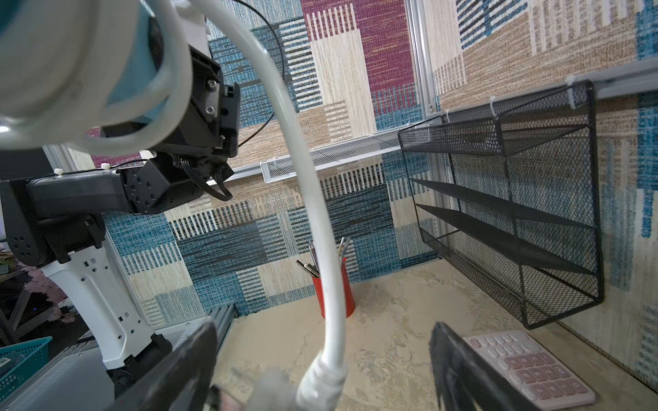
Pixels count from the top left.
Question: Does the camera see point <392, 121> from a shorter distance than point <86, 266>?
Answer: no

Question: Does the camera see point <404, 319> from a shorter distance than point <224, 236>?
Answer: yes

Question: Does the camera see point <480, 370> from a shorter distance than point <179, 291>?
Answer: yes

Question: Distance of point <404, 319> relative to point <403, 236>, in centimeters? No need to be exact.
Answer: approximately 29 centimetres

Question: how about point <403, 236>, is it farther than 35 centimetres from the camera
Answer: yes

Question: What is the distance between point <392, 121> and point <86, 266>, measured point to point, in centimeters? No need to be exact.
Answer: approximately 75 centimetres

